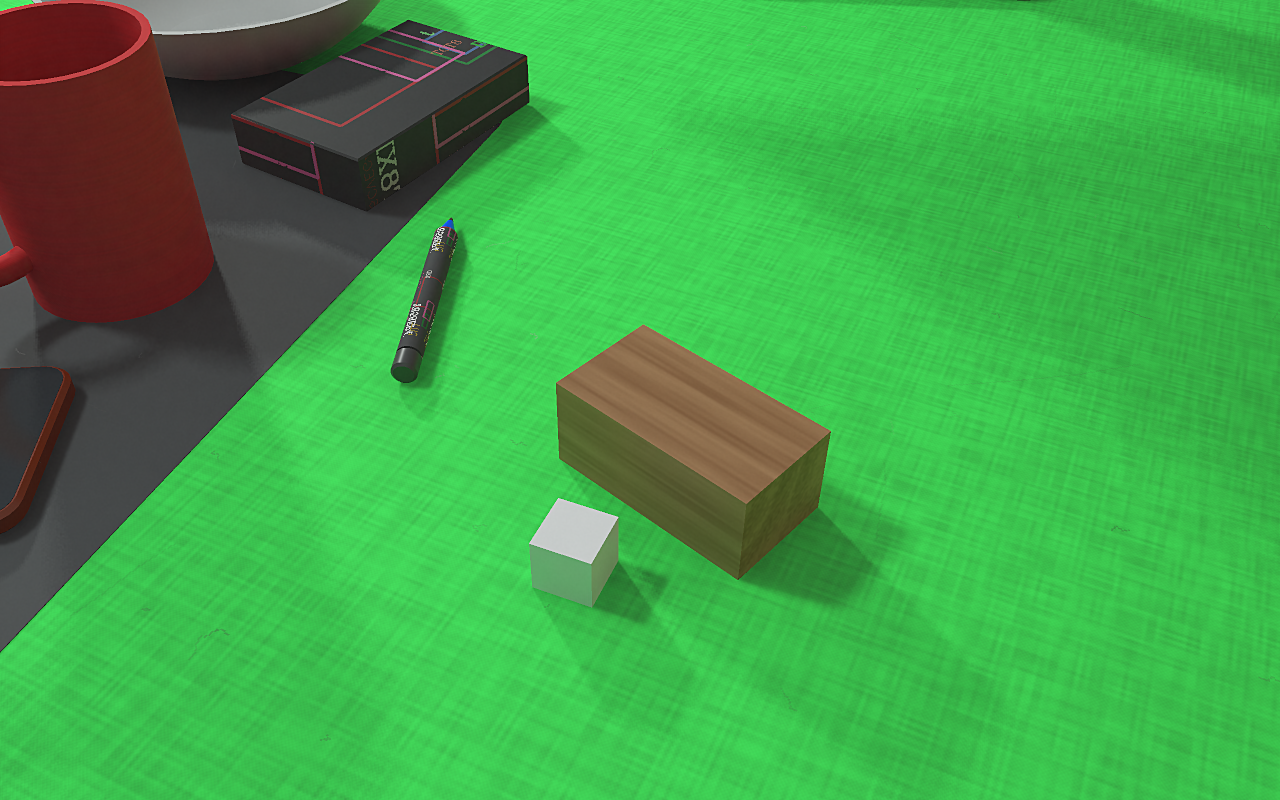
the cube seen at (x=574, y=552) depth estimate (centimeters) ... 32.4
the block seen at (x=691, y=448) depth estimate (centimeters) ... 33.6
the pen seen at (x=424, y=305) depth estimate (centimeters) ... 42.5
the spot at (x=532, y=749) depth estimate (centimeters) ... 29.9
the box seen at (x=382, y=112) depth estimate (centimeters) ... 50.0
the spot at (x=92, y=189) depth estimate (centimeters) ... 39.5
which nearer the spot at (x=422, y=76) vs the spot at (x=353, y=617) ... spot at (x=353, y=617)
the spot at (x=675, y=332) depth (centimeters) ... 43.0
